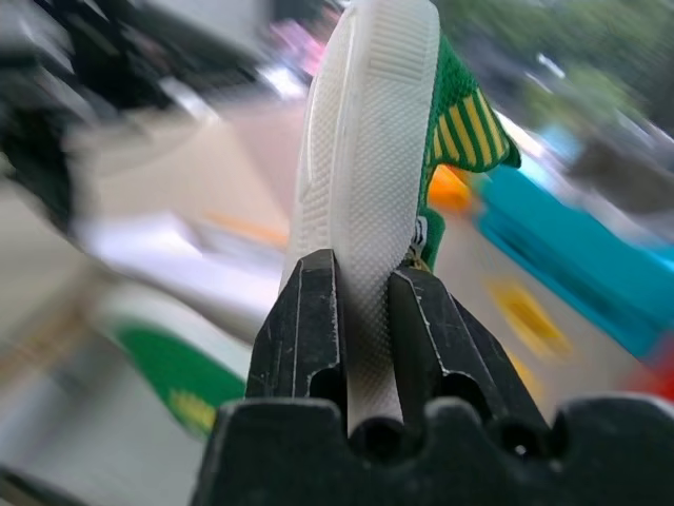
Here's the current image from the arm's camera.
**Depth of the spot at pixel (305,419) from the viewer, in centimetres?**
6.1

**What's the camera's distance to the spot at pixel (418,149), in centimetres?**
10.1

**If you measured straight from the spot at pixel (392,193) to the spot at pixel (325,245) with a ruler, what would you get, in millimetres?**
20

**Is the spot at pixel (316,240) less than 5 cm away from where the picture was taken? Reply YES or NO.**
NO

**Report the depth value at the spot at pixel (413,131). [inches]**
4.0

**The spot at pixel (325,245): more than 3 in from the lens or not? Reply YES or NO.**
YES

